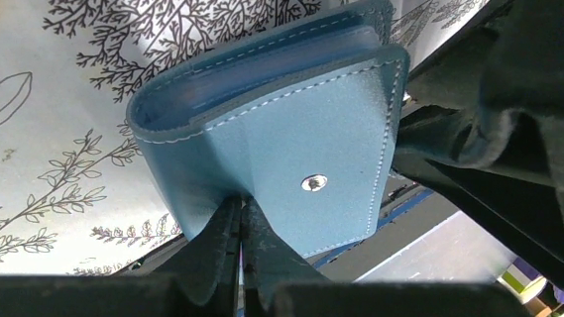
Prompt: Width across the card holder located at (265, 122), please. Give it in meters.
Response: Around 0.072 meters

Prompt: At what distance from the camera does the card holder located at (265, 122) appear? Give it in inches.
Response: Around 4.4 inches

